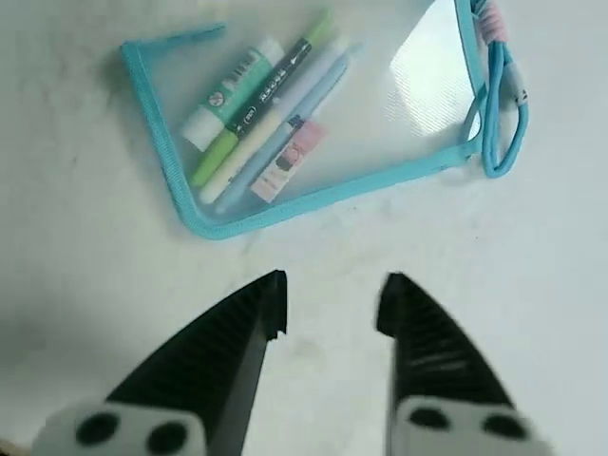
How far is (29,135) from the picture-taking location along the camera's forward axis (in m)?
0.260

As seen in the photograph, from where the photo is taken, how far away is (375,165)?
0.970ft

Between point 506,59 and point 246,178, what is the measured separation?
0.201 metres

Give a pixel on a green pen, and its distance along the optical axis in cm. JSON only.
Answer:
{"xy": [261, 104], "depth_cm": 27.9}

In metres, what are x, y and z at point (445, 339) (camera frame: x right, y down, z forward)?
(0.031, 0.026, 0.102)

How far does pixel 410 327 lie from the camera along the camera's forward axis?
0.106 metres

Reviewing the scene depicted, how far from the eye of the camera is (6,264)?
0.261 m

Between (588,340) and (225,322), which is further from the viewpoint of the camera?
(588,340)

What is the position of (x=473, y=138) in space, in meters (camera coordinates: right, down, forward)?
(0.114, -0.064, 0.307)

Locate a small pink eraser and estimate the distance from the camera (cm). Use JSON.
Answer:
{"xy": [290, 163], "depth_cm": 28.0}

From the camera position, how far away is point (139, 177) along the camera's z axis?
10.65 inches

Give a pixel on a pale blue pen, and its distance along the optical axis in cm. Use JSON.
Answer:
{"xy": [290, 123], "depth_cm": 28.4}

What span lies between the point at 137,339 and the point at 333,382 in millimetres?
133

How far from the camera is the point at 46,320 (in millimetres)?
265

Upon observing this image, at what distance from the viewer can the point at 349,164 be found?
0.293 meters

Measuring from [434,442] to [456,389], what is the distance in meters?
0.016

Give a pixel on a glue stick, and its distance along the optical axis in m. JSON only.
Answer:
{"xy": [231, 95], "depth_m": 0.271}

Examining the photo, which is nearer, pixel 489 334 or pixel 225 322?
pixel 225 322

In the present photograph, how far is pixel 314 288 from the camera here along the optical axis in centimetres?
29.3

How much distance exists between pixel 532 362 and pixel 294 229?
0.679 feet
